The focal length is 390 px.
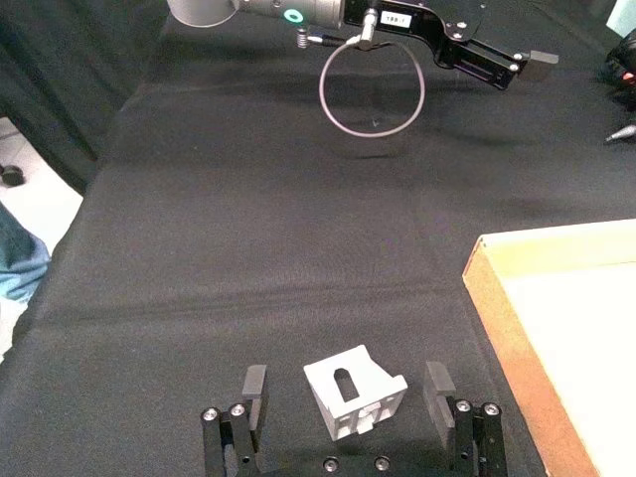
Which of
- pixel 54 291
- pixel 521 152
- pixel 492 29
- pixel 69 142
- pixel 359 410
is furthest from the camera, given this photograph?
pixel 69 142

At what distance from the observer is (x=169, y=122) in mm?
362

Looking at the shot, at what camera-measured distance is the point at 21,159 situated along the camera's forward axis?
1.474 metres

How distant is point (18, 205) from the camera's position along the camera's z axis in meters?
1.324

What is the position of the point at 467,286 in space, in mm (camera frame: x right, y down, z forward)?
(95, 30, 247)

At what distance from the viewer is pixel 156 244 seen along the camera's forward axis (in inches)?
10.61

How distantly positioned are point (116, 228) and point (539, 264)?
0.287 meters

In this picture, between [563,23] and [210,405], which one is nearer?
[210,405]

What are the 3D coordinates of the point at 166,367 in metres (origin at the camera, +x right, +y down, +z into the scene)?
(-0.083, 0.070, 0.214)

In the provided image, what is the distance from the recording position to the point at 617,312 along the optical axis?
0.781 feet

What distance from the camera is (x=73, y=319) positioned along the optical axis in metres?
0.232

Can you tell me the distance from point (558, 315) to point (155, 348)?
240 mm

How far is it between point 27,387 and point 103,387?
0.134 ft

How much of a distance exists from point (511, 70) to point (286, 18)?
16.1 cm

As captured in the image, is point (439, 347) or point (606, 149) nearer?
point (439, 347)

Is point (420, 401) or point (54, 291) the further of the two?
point (54, 291)

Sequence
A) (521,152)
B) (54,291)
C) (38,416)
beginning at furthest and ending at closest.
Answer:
(521,152) → (54,291) → (38,416)

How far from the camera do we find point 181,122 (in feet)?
1.188

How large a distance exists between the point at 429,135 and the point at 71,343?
0.316 m

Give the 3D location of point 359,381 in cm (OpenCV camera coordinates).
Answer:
(2.1, 7.2, 19.8)

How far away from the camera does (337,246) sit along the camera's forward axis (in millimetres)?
270

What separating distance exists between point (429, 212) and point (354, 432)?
167mm

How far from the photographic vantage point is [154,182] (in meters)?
0.310
